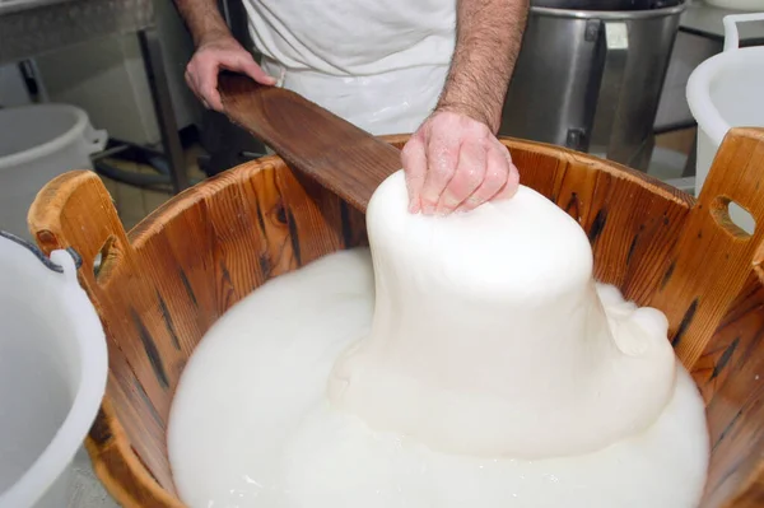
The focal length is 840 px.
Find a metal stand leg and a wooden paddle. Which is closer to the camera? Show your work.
Metal stand leg: pixel (163, 108), depth ≈ 171.0 cm
Wooden paddle: pixel (311, 138), depth ≈ 106.4 cm
Depths: 106.4 < 171.0
Closer: wooden paddle
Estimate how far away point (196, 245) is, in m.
1.027
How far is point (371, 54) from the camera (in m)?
1.236
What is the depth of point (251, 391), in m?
1.000
